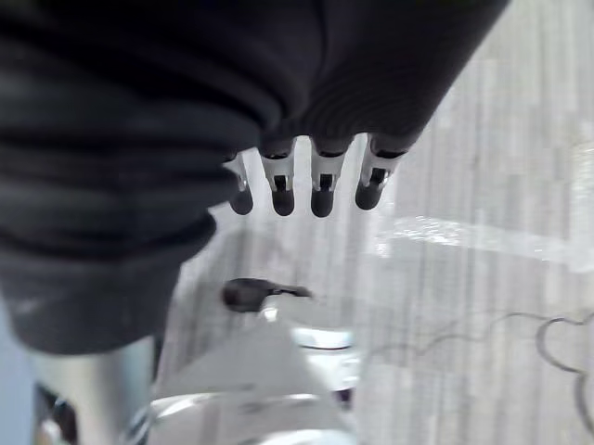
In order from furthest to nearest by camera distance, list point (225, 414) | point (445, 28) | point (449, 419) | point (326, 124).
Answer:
point (449, 419), point (225, 414), point (326, 124), point (445, 28)

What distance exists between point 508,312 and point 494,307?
3.1 centimetres

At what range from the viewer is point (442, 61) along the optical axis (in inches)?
2.71

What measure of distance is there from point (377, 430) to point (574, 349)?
0.448 meters

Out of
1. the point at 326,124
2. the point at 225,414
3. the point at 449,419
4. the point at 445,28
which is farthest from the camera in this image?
the point at 449,419

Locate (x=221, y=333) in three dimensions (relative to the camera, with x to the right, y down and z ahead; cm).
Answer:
(-12.0, 19.2, 57.6)

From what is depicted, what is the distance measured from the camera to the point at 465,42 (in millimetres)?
64

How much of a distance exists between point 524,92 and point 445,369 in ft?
2.106

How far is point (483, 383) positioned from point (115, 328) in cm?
74.9

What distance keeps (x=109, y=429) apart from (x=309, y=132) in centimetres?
13.6

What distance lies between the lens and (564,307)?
61.3cm

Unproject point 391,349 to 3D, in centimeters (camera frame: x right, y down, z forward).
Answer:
(22.5, 23.5, 60.9)

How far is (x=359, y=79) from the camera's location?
7.2cm

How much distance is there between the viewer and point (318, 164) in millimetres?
174

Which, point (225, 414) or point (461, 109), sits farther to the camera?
point (461, 109)

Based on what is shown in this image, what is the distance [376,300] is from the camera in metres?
0.616

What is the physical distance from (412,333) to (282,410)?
1.654ft

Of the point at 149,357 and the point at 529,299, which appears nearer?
the point at 149,357

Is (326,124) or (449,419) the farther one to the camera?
(449,419)

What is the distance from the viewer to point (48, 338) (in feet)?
0.231

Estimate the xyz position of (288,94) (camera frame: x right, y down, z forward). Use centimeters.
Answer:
(0.1, -3.2, 6.6)

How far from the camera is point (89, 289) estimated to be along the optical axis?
0.066m

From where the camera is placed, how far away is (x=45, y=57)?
4.1 centimetres
